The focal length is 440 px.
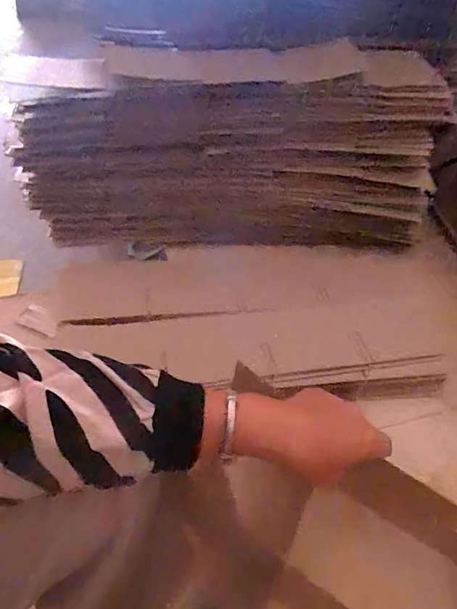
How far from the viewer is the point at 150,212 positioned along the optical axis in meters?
0.691

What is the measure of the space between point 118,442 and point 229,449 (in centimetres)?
8.5

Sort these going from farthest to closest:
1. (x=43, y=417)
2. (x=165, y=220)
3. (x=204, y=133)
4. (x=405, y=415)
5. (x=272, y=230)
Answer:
(x=272, y=230) > (x=165, y=220) > (x=204, y=133) > (x=405, y=415) > (x=43, y=417)

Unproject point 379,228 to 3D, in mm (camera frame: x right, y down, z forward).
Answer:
(255, -128, 738)

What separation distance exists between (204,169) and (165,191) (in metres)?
0.070

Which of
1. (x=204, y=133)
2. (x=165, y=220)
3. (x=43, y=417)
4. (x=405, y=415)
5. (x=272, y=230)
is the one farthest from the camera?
(x=272, y=230)

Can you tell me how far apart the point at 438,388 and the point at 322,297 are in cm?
19.7

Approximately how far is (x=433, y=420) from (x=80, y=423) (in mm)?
438

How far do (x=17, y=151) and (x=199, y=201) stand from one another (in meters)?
0.268

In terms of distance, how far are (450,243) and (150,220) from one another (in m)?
0.499

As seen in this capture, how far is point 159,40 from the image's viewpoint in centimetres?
62.0

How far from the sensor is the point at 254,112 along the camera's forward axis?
58.6cm

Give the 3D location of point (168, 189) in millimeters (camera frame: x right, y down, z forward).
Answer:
(-93, -179, 674)

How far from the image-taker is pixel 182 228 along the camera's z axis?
69.6 cm

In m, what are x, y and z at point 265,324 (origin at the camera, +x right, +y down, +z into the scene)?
(0.058, 0.031, 0.686)

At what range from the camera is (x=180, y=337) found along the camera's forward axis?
0.733m

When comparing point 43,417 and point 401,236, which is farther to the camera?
point 401,236

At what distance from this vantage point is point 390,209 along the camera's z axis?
0.714 metres

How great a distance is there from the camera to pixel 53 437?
0.302 m

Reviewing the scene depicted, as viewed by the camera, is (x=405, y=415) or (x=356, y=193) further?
(x=356, y=193)

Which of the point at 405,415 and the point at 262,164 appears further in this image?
the point at 262,164

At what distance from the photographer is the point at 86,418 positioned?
0.307 m

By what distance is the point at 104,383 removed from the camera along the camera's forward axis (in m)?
0.330
